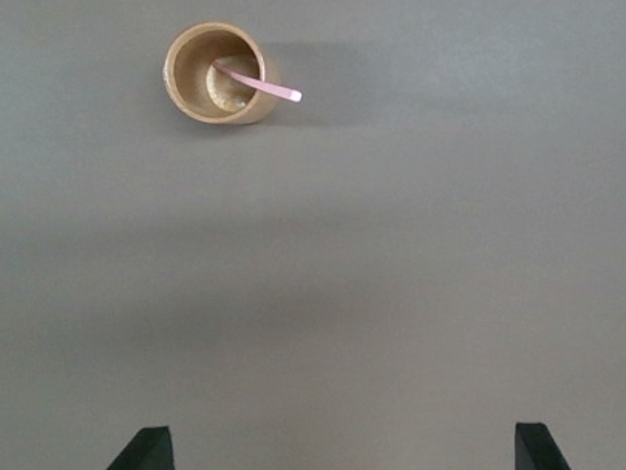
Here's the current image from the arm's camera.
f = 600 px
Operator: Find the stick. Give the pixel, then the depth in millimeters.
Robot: column 268, row 85, 529 millimeters
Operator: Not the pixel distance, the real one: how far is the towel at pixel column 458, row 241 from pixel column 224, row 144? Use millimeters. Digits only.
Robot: not found
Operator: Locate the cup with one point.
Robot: column 195, row 91
